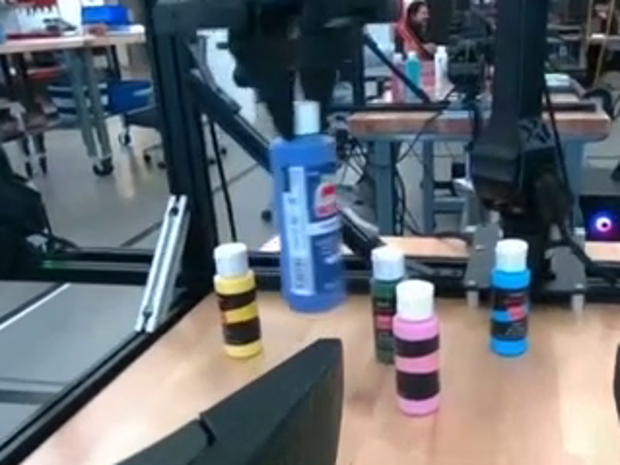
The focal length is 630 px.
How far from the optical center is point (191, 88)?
2.224 ft

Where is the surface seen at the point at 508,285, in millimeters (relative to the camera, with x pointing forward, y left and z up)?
(516, -168, -44)

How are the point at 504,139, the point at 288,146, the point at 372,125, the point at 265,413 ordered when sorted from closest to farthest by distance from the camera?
the point at 265,413
the point at 288,146
the point at 504,139
the point at 372,125

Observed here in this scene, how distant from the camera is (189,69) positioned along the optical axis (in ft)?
2.21

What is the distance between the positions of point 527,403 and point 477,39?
1607 millimetres

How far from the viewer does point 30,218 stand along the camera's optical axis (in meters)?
0.82

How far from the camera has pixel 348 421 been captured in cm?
47.3

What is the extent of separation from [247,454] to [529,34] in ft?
1.88

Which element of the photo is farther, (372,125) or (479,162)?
(372,125)

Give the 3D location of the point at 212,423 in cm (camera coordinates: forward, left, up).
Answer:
(7.5, 1.1, -2.2)

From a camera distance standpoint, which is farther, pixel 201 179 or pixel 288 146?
pixel 201 179

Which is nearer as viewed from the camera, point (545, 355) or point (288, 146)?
point (288, 146)

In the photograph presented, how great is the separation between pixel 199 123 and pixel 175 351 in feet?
0.78

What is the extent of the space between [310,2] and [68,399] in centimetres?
36.4

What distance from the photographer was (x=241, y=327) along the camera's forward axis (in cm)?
57.4

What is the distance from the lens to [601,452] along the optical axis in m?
0.40

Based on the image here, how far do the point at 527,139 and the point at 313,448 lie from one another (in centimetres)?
54.8

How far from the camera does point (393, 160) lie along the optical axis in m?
1.97

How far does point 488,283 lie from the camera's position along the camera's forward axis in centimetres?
62.6

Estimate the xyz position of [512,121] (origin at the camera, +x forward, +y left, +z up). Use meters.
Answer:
(0.588, -0.194, 0.107)

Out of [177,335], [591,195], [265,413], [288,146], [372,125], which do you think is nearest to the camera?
[265,413]

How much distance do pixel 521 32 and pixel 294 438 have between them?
0.56m

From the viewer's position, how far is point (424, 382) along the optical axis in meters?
0.46
